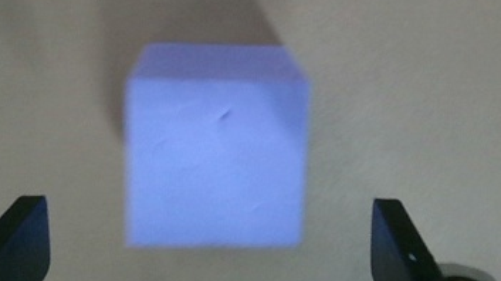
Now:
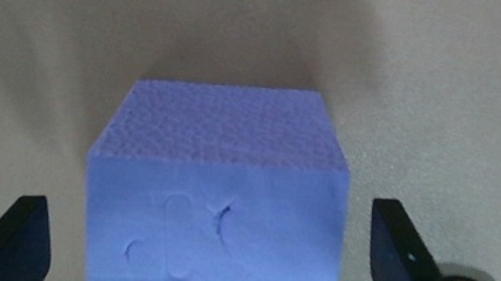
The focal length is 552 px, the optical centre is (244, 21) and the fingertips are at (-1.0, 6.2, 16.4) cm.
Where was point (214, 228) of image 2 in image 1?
[218, 129]
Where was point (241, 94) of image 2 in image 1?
[228, 48]
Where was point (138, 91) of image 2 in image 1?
[151, 48]
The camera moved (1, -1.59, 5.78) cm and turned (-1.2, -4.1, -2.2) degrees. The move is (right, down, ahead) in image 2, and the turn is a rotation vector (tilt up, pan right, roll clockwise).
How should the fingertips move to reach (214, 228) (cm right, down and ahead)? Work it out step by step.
Same point in image 1: (218, 129)
Lens distortion: small
Corrected for the turn = (218, 129) rotated by (1.2, 4.1, 2.2) degrees = (254, 117)
Shift in y = 117 - 228 = -111 px
Pixels from centre = 117 - 21 = 96 px
Depth = (focal length * move down - pixels from centre * move ahead) / shift = (552 * (-1.59) - 96 * 5.78) / (-111) = (-877.68 - 554.88) / (-111) = -1432.56 / (-111) = 12.9 cm
Right of the camera = (x - centre x) * depth / focal length = (214 - 244) * 12.9 / 552 = -0.7 cm
Down from the camera = (y - centre y) * depth / focal length = (228 - 21) * 12.9 / 552 = 4.8 cm
From the fingertips = (right, down, depth) - fingertips = (-0.7, 4.8, 12.9) - (-1.0, 6.2, 16.4) = (0.3, -1.4, -3.5) cm
Between the fingers? maybe
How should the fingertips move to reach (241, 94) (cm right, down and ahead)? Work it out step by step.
Same point in image 1: (228, 48)
Lens distortion: small
Corrected for the turn = (228, 48) rotated by (1.2, 4.1, 2.2) degrees = (267, 37)
Shift in y = 37 - 94 = -57 px
Pixels from centre = 37 - 21 = 16 px
Depth = (focal length * move down - pixels from centre * move ahead) / shift = (552 * (-1.59) - 16 * 5.78) / (-57) = (-877.68 - 92.48) / (-57) = -970.16 / (-57) = 17.0 cm
Right of the camera = (x - centre x) * depth / focal length = (241 - 244) * 17.0 / 552 = -0.1 cm
Down from the camera = (y - centre y) * depth / focal length = (94 - 21) * 17.0 / 552 = 2.2 cm
From the fingertips = (right, down, depth) - fingertips = (-0.1, 2.2, 17.0) - (-1.0, 6.2, 16.4) = (0.9, -4.0, 0.6) cm
Between the fingers? no
